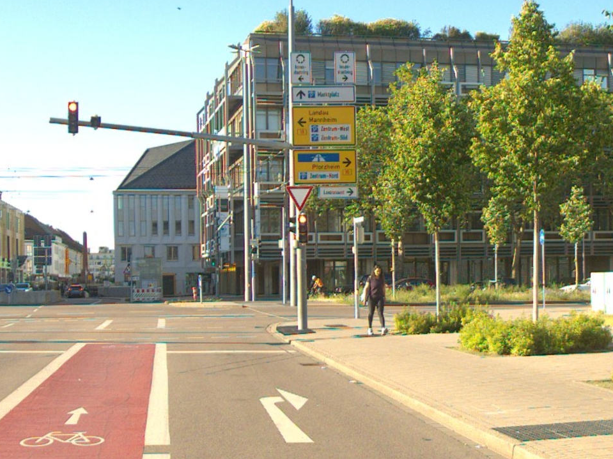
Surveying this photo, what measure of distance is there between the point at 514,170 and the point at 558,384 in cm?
732

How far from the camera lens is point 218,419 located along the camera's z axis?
456 inches

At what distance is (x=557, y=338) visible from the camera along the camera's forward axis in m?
18.5

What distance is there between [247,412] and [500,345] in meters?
7.76

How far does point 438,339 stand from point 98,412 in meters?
12.3

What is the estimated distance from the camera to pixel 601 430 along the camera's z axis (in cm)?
955

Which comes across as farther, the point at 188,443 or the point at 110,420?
the point at 110,420

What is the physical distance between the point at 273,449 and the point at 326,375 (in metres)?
7.63

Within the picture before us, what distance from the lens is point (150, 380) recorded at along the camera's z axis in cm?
1605

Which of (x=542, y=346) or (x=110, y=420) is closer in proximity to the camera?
(x=110, y=420)

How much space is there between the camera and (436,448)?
960cm

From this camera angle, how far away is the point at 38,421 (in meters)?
11.4

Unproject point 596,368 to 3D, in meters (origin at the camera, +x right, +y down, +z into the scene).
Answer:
(4.39, 2.00, 15.46)

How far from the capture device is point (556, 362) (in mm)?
16381

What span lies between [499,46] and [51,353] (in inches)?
431

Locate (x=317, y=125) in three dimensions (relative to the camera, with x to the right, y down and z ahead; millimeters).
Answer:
(332, -2912, 30559)

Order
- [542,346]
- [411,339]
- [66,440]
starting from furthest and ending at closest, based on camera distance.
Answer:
[411,339]
[542,346]
[66,440]

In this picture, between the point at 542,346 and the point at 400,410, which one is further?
the point at 542,346

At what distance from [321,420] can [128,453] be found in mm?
2894

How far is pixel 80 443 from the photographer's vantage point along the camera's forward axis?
9926 mm

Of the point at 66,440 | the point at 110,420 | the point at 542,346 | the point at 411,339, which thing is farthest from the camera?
the point at 411,339

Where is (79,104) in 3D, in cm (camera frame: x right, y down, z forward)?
(-615, -323, 2836)

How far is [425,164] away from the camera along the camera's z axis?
86.0 ft
